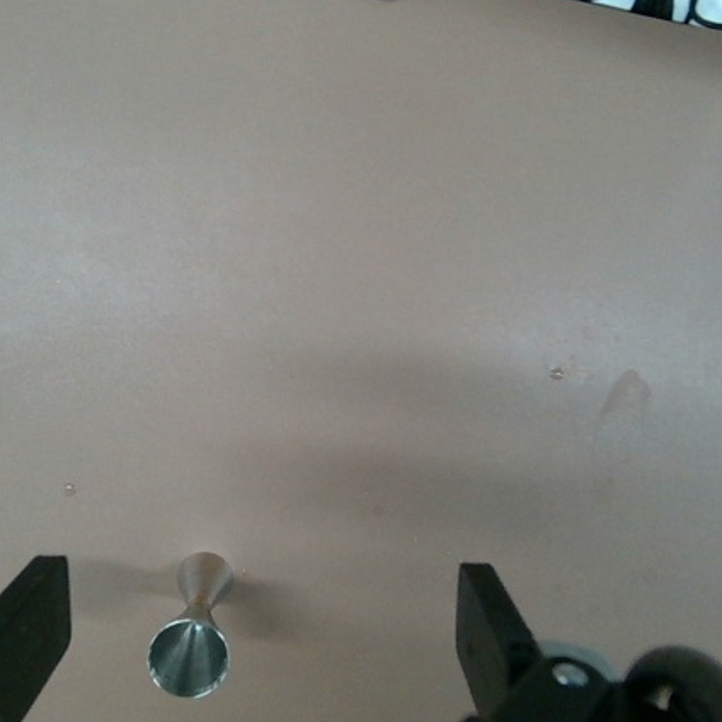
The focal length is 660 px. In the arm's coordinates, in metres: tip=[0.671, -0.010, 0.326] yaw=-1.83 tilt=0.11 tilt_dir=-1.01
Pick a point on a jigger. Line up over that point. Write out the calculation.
Jigger: at (193, 630)
Where the gripper would land: (259, 424)
Gap right in the picture ≈ -0.043 m
Gap up in the picture ≈ -0.112 m
Picture right, in the arm's axes = (cos(yaw), sin(yaw)) = (cos(-1.83), sin(-1.83)) = (-0.256, -0.967)
Picture up, in the arm's axes = (-sin(yaw), cos(yaw)) = (0.967, -0.256)
Move = gap right * picture right + gap up * picture up = -0.043 * (-0.256, -0.967) + (-0.112) * (0.967, -0.256) = (-0.097, 0.070) m
Goal = tip + move = (0.671, -0.010) + (-0.097, 0.070) = (0.574, 0.060) m
Length of the move = sqrt((-0.097)^2 + 0.070^2) = 0.120 m
Lined up before the move (within 0.02 m)? 0.120 >= 0.02, so no
